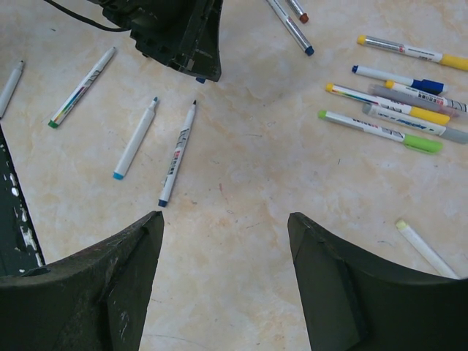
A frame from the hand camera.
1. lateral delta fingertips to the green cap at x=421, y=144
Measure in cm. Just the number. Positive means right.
21.7
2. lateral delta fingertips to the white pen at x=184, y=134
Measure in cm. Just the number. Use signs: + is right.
-5.5
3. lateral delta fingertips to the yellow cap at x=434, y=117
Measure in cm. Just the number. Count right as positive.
23.4
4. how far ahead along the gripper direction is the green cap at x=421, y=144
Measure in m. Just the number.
0.155
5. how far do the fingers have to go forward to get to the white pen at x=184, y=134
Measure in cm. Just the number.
18.0
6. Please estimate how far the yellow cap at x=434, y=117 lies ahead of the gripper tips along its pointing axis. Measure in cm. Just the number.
18.1
